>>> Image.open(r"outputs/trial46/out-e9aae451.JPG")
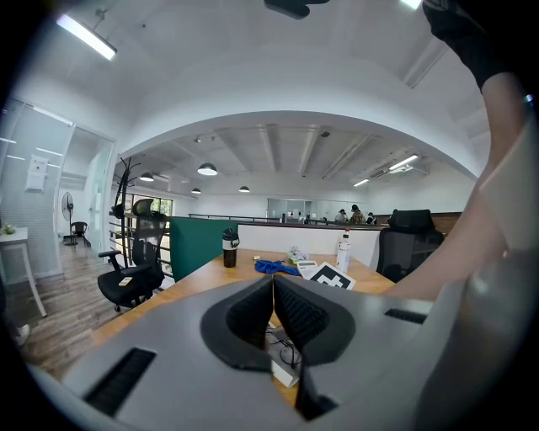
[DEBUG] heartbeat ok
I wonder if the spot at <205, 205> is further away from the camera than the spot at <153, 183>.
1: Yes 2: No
1
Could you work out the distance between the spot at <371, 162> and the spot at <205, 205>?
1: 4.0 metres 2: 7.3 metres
2
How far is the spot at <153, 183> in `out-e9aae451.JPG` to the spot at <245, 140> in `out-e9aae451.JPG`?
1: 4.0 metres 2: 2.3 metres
1
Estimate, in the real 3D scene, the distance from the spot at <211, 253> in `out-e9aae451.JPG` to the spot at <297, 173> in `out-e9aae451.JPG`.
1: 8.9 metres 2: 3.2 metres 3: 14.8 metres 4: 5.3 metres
4
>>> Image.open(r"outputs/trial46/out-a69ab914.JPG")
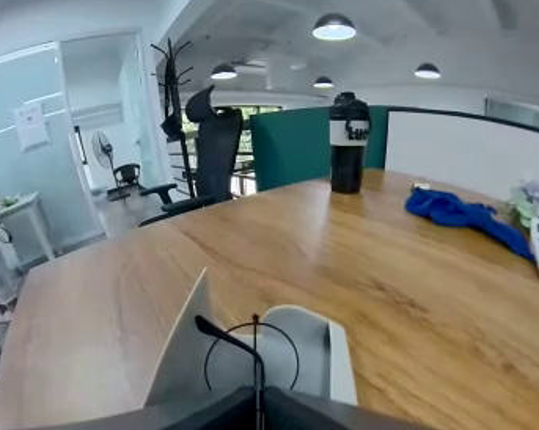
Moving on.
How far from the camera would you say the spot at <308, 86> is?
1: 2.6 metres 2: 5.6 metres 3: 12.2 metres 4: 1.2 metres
2
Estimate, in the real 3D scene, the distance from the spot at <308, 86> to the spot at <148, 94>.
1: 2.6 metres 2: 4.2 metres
2
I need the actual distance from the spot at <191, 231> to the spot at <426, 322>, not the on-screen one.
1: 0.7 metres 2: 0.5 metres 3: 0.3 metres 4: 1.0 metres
3
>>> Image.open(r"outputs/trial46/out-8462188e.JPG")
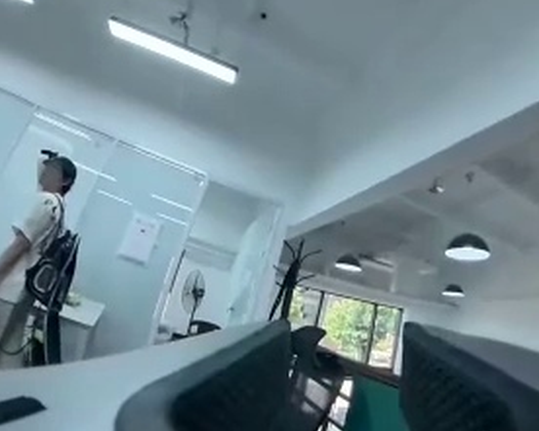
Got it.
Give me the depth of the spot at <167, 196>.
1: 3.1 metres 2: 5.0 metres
1
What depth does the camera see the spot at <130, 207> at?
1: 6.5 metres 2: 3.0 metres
2
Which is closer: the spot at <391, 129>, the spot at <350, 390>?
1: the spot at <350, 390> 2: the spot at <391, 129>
1
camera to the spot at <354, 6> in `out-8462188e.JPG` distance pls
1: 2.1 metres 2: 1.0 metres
1
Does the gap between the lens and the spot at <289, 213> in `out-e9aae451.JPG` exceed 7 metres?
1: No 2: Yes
1
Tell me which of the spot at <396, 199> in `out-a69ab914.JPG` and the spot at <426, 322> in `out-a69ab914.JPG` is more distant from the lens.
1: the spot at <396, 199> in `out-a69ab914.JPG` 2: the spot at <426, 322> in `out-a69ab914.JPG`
1
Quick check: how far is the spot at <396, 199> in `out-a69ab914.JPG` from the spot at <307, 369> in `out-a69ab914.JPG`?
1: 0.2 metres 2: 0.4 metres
2
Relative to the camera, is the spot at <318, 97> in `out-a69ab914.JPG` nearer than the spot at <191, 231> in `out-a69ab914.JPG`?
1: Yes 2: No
2
